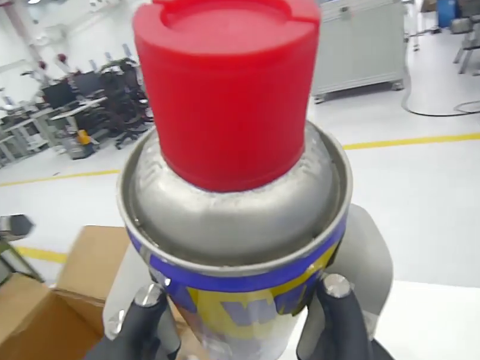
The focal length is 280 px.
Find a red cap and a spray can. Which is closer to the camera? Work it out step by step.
Red cap: at (226, 53), depth ≈ 4.4 cm
Spray can: at (234, 199), depth ≈ 6.6 cm
Comparison: 4.4 < 6.6
Closer: red cap
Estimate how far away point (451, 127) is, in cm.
205.5
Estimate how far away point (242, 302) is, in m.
0.078
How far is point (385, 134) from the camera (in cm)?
230.0
